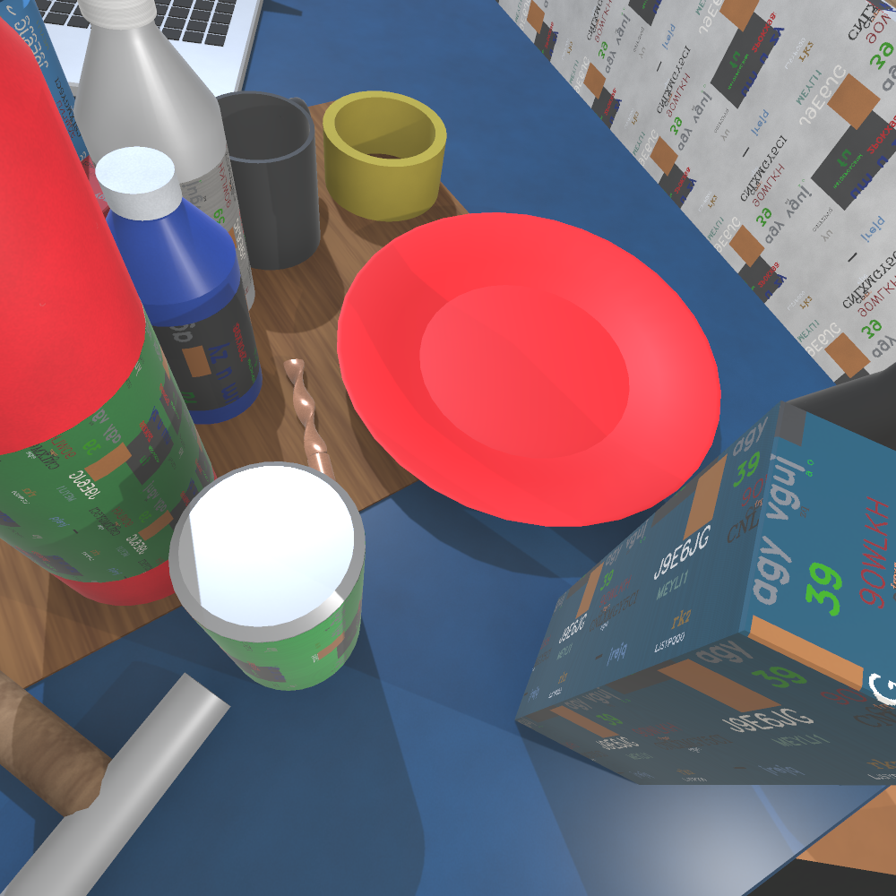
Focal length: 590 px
The range from the camera to the can at 273,571 is 0.20 m.
With the box at 739,623 set to zero depth, the bottle at 184,282 sits at 0.14 m.
The segment joining the box at 739,623 and the bottle at 184,282 has a length of 0.25 m.
The range from the camera to the mug at 273,183 is 0.36 m.
